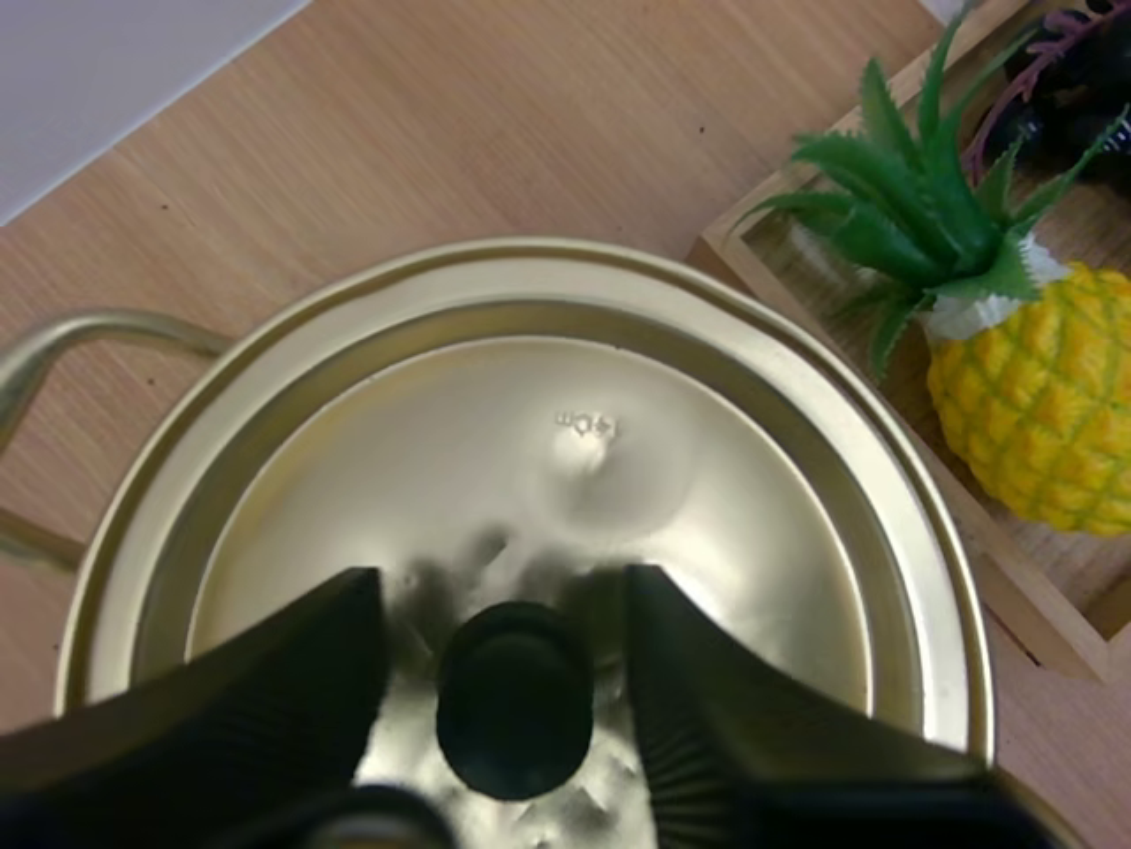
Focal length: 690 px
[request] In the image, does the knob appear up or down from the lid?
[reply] Down.
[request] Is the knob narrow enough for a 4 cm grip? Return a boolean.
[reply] True
